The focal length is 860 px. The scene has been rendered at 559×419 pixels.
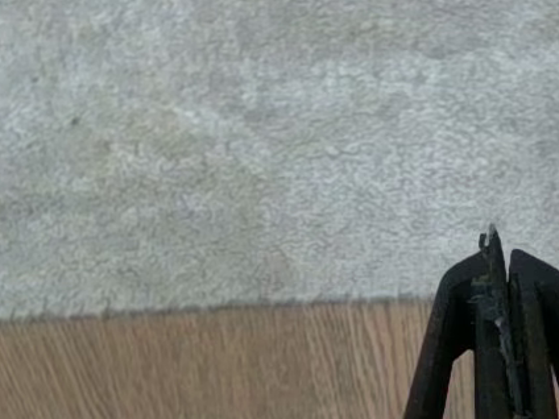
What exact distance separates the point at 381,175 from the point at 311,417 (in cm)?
16.3

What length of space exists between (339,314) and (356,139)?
10.6 centimetres

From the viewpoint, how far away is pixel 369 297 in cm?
47.6

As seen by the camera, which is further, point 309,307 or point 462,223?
point 309,307

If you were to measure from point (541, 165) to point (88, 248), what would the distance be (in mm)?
255

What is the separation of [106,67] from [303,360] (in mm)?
194

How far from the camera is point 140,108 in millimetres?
474

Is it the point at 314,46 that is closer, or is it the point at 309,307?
the point at 314,46

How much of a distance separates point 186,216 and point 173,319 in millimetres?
68

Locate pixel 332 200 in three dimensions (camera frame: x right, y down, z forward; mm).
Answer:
(29, -3, 466)

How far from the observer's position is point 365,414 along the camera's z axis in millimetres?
512

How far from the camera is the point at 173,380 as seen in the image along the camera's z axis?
0.527 metres

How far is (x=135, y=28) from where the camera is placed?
0.462 meters

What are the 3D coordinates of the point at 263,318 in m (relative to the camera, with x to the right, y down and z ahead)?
(-0.009, 0.065, 0.503)

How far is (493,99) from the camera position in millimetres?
431

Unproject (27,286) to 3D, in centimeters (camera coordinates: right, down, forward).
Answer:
(-14.4, 4.7, 52.0)

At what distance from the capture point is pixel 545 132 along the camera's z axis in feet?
1.408

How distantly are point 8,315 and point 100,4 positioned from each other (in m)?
0.191

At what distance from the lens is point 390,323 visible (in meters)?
0.492

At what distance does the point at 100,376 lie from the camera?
53.6cm
